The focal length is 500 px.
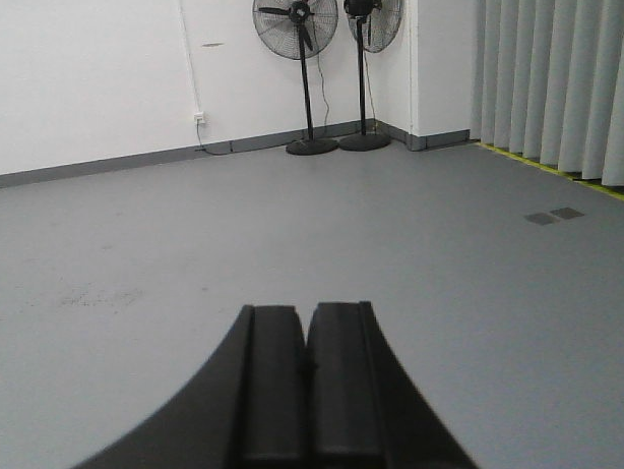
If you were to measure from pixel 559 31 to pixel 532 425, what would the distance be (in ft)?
6.757

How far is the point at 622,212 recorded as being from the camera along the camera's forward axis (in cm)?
228.8

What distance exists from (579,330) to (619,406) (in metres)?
0.317

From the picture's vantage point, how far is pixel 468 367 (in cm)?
145.9

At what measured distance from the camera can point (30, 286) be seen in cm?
215.4

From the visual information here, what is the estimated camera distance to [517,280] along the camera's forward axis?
72.89 inches

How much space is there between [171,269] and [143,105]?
1.883 meters

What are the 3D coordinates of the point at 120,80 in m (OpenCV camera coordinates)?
(-1.347, -1.081, 3.483)

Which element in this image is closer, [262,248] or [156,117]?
[262,248]

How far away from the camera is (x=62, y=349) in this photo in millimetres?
1711

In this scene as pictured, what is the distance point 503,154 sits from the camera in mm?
3195

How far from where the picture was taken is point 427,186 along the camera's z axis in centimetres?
280.8

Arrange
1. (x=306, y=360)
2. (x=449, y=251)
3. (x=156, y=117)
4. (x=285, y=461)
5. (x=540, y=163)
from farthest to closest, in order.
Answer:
(x=156, y=117) > (x=540, y=163) > (x=449, y=251) > (x=306, y=360) > (x=285, y=461)

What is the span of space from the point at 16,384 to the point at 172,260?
2.677 ft

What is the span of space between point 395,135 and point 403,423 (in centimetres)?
378.3

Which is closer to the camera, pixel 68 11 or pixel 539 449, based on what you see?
pixel 539 449

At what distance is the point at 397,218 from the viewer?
8.063ft

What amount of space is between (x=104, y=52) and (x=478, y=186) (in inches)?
102.82

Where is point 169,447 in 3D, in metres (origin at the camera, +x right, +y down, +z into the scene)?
(-0.024, 0.036, 0.087)

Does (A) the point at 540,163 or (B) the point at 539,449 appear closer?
(B) the point at 539,449

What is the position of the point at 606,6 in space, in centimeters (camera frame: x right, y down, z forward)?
(129.5, -100.4, 219.0)

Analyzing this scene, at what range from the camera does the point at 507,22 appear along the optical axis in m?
2.882

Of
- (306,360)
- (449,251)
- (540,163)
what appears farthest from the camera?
(540,163)
